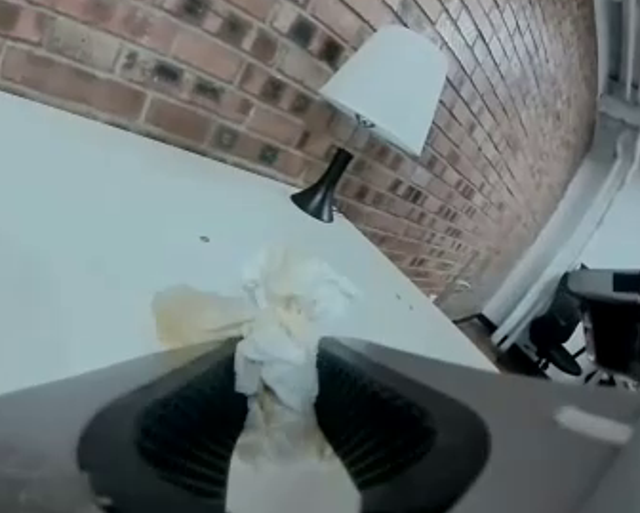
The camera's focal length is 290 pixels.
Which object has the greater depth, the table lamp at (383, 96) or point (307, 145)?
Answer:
point (307, 145)
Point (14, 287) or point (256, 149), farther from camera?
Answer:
point (256, 149)
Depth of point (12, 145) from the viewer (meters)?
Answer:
0.181 meters
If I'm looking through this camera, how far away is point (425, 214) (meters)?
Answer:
1.063 meters
